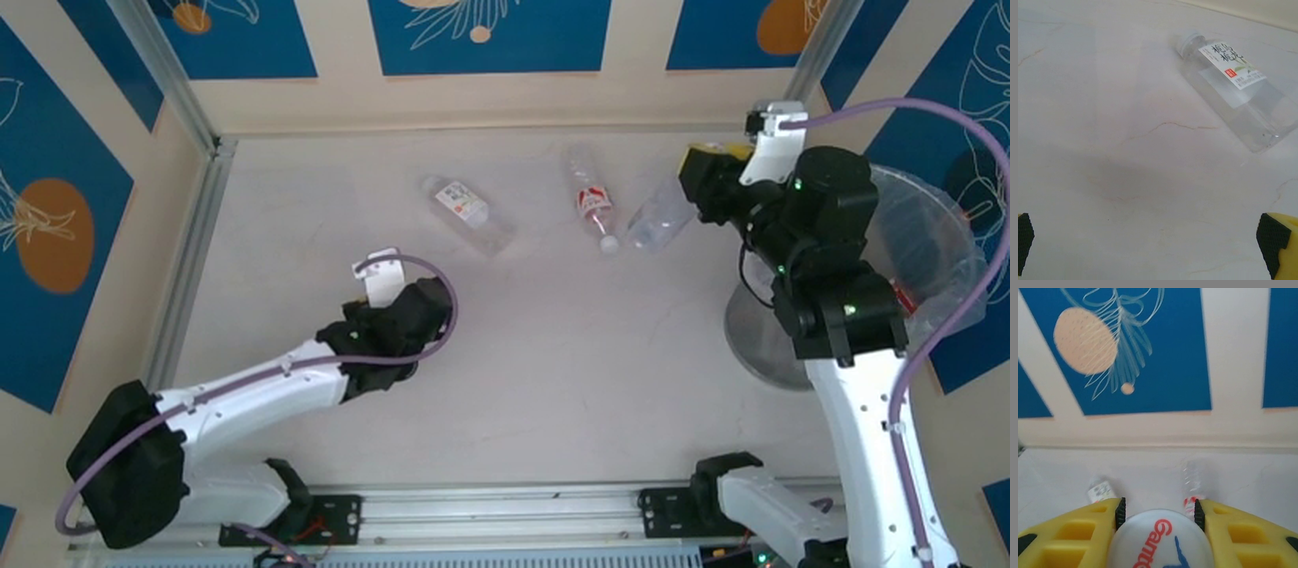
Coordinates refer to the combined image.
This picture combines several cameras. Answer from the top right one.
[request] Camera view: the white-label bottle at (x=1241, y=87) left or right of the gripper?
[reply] right
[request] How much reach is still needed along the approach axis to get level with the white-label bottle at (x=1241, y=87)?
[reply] about 0.201 m
